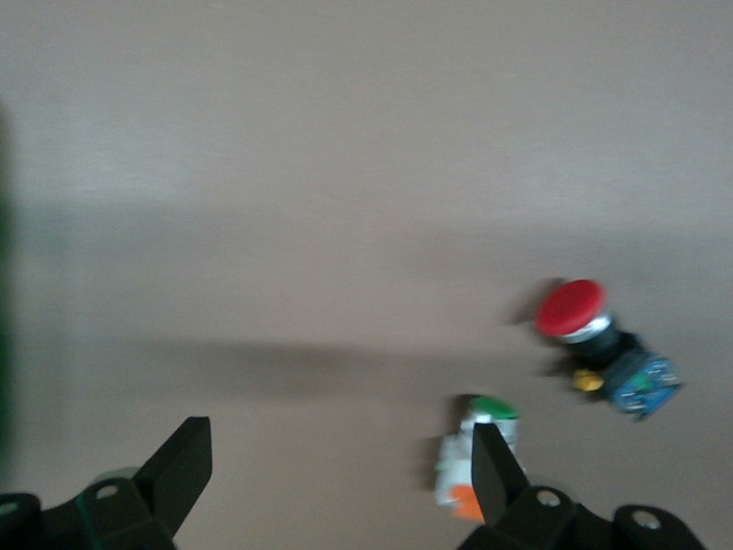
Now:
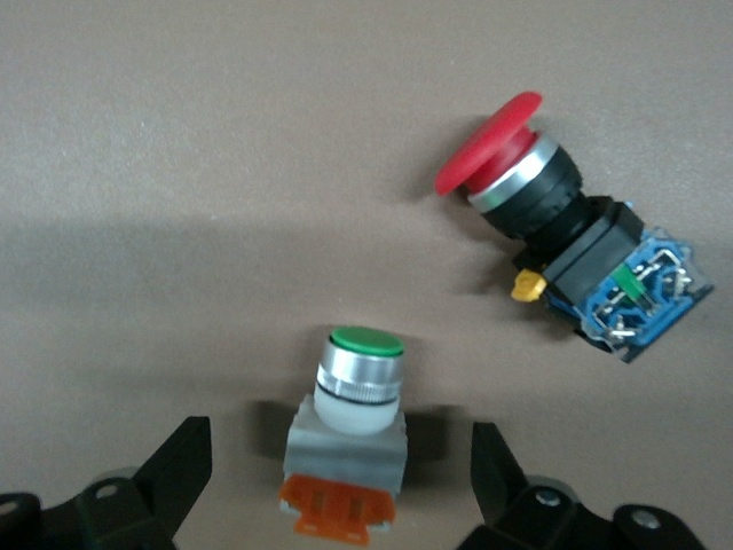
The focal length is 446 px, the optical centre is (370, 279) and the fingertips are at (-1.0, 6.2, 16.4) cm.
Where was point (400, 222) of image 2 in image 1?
[504, 336]
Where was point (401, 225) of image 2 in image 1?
[505, 338]
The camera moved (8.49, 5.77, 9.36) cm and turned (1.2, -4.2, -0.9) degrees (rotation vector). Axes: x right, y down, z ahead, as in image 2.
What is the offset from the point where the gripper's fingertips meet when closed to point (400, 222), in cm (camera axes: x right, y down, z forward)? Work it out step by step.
Match in image 1: (504, 336)
Lens distortion: small
Without the rotation = (504, 336) rotated by (-1.2, 4.2, 0.9) degrees = (540, 350)
Parallax in x = 540 − 400 = 140 px
Pixels from centre = 540 − 370 = 170 px
Depth = (focal length × move right − pixels from centre × move ahead) / parallax = (446 × 8.49 − 170 × 9.36) / 140 = (3786.54 − 1591.2) / 140 = 2195.34 / 140 = 15.7 cm
Right of the camera = (x − centre x) × depth / focal length = (400 − 370) × 15.7 / 446 = 1.1 cm
Down from the camera = (y − centre y) × depth / focal length = (222 − 279) × 15.7 / 446 = -2.0 cm
From the fingertips = (right, down, depth) − fingertips = (1.1, -2.0, 15.7) − (-1.0, 6.2, 16.4) = (2.1, -8.2, -0.7) cm
Would closing now pinch that exact spot? no
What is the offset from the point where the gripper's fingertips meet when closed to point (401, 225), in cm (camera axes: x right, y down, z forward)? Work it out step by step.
Match in image 1: (505, 338)
Lens distortion: small
Without the rotation = (505, 338) rotated by (-1.2, 4.2, 0.9) degrees = (541, 352)
Parallax in x = 541 − 401 = 140 px
Pixels from centre = 541 − 370 = 171 px
Depth = (focal length × move right − pixels from centre × move ahead) / parallax = (446 × 8.49 − 171 × 9.36) / 140 = (3786.54 − 1600.56) / 140 = 2185.98 / 140 = 15.6 cm
Right of the camera = (x − centre x) × depth / focal length = (401 − 370) × 15.6 / 446 = 1.1 cm
Down from the camera = (y − centre y) × depth / focal length = (225 − 279) × 15.6 / 446 = -1.9 cm
From the fingertips = (right, down, depth) − fingertips = (1.1, -1.9, 15.6) − (-1.0, 6.2, 16.4) = (2.1, -8.1, -0.8) cm
Would closing now pinch that exact spot? no
